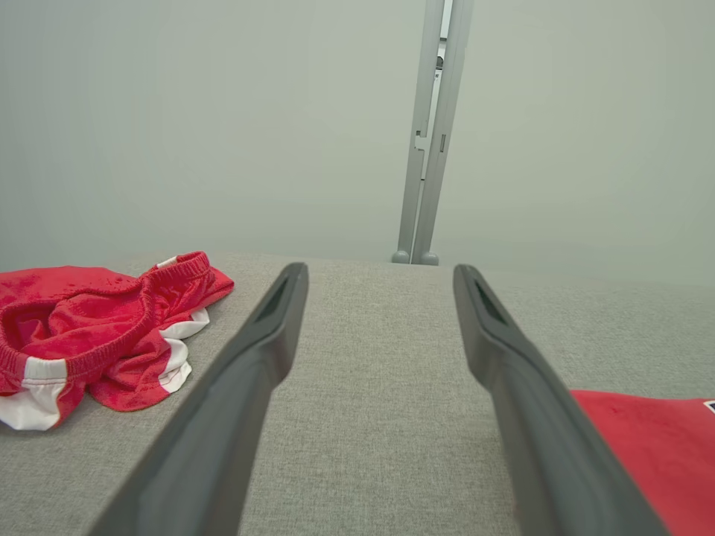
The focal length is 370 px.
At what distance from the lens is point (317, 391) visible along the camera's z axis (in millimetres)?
281

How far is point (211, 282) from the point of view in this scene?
1.140 ft

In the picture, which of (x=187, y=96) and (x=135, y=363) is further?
(x=187, y=96)

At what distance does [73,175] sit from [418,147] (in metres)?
0.723

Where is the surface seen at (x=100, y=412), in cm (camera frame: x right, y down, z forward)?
(-18.0, 10.1, 25.7)

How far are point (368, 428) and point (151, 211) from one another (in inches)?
29.27

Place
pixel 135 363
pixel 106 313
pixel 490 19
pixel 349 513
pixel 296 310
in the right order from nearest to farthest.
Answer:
pixel 296 310
pixel 349 513
pixel 135 363
pixel 106 313
pixel 490 19

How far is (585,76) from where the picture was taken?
2.168ft

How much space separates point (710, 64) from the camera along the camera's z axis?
0.641m

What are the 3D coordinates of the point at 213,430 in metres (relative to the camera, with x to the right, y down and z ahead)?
(-0.024, 0.028, 0.063)

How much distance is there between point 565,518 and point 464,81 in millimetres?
756

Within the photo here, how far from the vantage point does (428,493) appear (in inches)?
8.65

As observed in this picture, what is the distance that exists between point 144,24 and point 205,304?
23.65 inches

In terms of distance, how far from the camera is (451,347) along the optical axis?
331 mm

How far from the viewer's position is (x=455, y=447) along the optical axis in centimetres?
24.5

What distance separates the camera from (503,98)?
0.685 metres

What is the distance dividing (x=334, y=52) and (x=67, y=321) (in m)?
0.604

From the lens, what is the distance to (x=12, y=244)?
2.719ft

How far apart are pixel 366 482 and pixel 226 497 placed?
189 mm

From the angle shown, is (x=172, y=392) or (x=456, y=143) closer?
(x=172, y=392)

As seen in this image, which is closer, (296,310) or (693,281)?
(296,310)

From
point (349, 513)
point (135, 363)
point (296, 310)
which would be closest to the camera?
point (296, 310)

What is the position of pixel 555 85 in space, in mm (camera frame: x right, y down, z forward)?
(384, -354, 671)
